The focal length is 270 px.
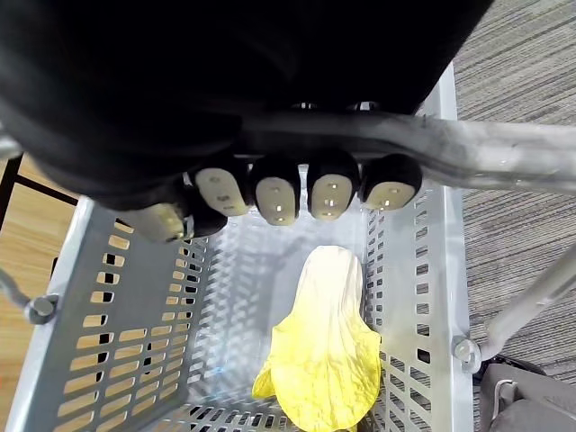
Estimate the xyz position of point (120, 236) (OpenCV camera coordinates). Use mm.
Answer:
(-129, 8, 217)

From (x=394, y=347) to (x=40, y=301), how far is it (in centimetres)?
25.9

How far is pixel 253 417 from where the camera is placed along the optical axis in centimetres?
28.6

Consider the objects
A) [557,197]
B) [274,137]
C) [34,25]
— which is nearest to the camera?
[34,25]

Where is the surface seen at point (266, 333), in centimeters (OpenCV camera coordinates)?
(-1.7, 12.7, 32.0)

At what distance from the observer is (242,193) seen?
3.42 inches

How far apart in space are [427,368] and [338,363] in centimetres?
10.1

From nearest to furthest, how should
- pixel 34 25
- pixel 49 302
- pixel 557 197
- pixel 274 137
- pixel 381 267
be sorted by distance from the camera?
pixel 34 25
pixel 274 137
pixel 49 302
pixel 381 267
pixel 557 197

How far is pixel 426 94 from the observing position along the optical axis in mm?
73

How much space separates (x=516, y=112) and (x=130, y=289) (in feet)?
2.545

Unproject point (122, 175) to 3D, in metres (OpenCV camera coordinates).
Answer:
(-0.035, -0.011, 0.060)

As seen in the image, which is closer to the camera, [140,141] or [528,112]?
[140,141]

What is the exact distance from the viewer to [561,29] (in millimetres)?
602

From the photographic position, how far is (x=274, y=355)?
0.903ft

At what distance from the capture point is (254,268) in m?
0.353

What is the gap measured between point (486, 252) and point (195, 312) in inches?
20.24

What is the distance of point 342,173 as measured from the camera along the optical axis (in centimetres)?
7.6

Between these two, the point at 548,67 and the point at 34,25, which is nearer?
the point at 34,25

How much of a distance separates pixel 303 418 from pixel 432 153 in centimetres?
26.3

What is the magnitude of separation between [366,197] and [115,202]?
74 millimetres

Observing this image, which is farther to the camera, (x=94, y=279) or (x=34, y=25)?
(x=94, y=279)

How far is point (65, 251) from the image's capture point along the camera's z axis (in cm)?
18.4

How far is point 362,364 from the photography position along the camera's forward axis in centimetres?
25.6
